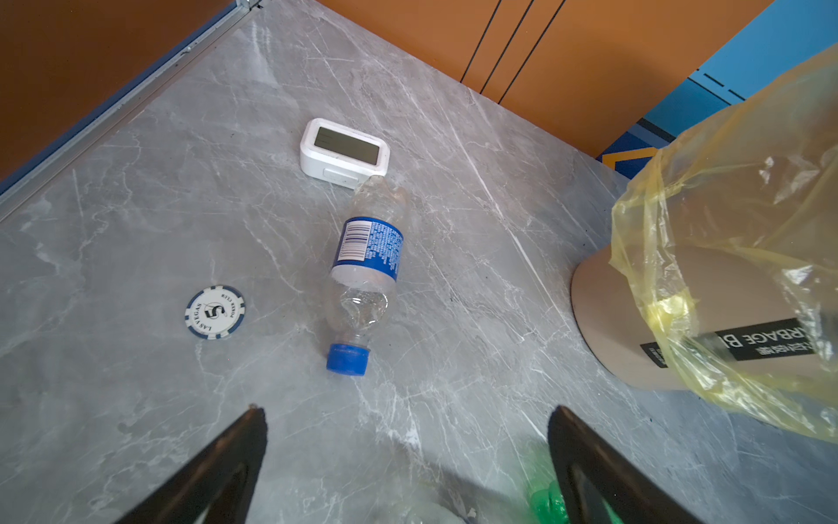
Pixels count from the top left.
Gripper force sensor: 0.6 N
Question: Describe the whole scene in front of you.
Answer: A clear plastic bottle with a blue cap lies on a grey marble-patterned surface, near a small white device with a screen and a round poker chip. On the right is a bin lined with a yellow translucent bag, and orange and blue panels stand at the back. Two dark gripper fingers reach in from the bottom, with a bit of something green and something clear partly in view there.

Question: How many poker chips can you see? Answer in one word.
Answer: One

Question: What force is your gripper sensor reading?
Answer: My gripper force sensor reads 0.6 N.

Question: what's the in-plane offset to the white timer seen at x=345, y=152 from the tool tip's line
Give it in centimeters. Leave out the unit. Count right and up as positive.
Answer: -6.2, 4.2

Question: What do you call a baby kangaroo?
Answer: A baby kangaroo is called a joey.

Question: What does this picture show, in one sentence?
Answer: It shows a gripper above a grey marbled surface with a plastic bottle, a poker chip, a small white device with a screen, and a bin lined with a yellow bag.

